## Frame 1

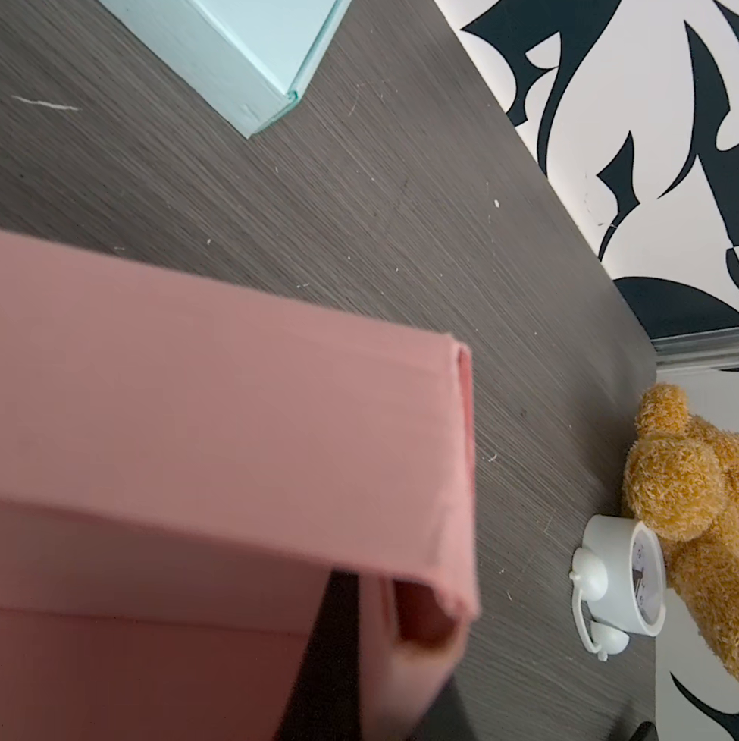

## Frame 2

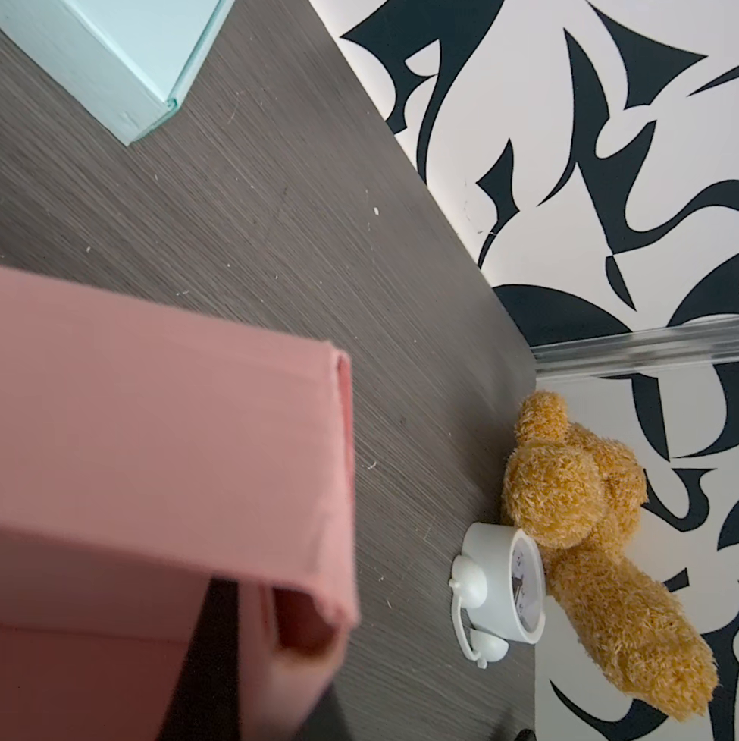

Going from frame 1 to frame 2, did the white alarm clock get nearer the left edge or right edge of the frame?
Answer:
Left edge.
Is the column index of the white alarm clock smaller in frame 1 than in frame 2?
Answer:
No.
